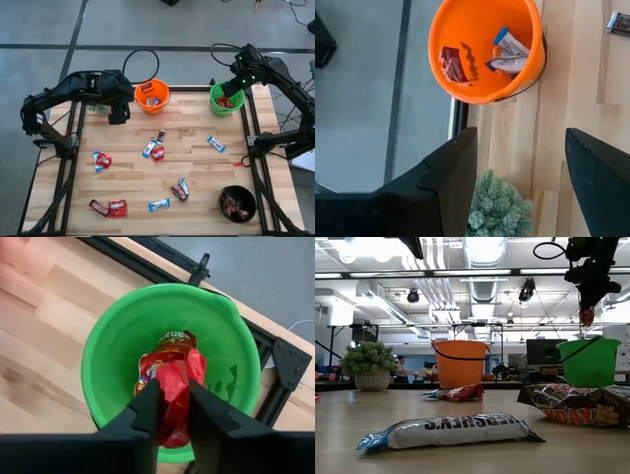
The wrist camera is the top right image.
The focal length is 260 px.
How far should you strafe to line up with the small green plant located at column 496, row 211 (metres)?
0.013 m left.
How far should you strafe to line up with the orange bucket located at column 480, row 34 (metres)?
0.041 m left.
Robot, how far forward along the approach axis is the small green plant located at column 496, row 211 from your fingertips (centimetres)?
18.2 cm.
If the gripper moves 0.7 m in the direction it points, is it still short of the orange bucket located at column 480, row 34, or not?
No.
